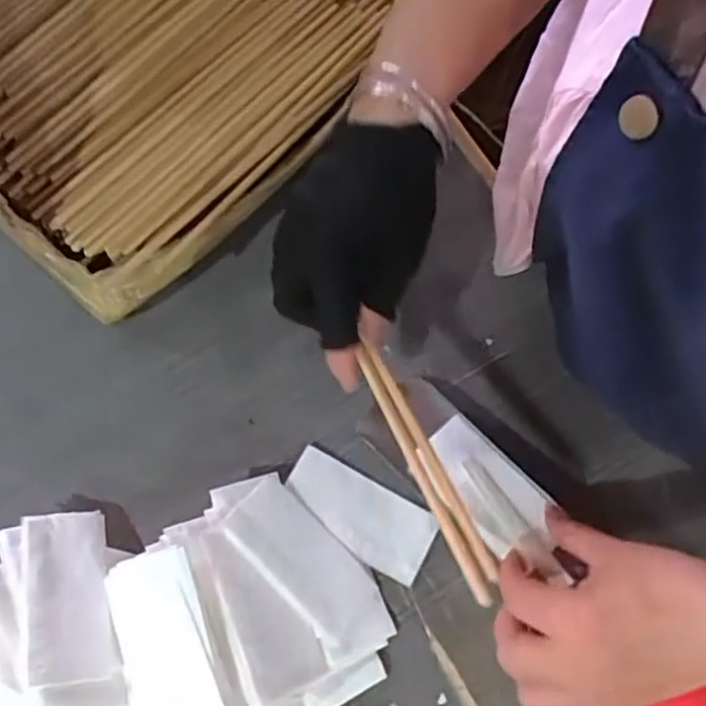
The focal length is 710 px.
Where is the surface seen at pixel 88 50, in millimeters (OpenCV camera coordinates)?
(-179, -204, 479)

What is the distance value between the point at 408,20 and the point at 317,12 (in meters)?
0.120

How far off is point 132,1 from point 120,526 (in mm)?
349

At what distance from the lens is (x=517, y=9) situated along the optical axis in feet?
1.273

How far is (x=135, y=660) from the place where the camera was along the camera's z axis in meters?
0.393

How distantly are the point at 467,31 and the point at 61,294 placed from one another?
0.998ft

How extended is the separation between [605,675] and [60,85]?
478 millimetres

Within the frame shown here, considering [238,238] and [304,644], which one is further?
[238,238]

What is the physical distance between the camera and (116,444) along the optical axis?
0.456 m

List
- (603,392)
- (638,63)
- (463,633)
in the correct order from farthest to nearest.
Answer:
(463,633) > (603,392) > (638,63)

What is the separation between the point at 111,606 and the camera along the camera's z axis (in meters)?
0.402

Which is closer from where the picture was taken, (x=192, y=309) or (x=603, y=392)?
(x=603, y=392)

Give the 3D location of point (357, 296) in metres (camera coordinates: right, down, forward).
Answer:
(0.002, -0.032, 0.393)

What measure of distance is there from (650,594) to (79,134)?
16.83 inches

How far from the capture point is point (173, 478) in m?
0.449

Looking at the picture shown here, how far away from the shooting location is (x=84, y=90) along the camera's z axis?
0.472 metres

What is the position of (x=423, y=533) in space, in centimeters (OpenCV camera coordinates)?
(4.4, 11.2, 44.1)

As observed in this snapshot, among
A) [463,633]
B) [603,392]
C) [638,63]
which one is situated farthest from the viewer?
[463,633]

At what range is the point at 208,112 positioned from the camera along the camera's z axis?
1.473 feet

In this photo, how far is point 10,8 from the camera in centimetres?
47.9

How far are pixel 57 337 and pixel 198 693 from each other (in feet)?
0.799

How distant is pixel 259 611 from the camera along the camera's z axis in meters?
0.397
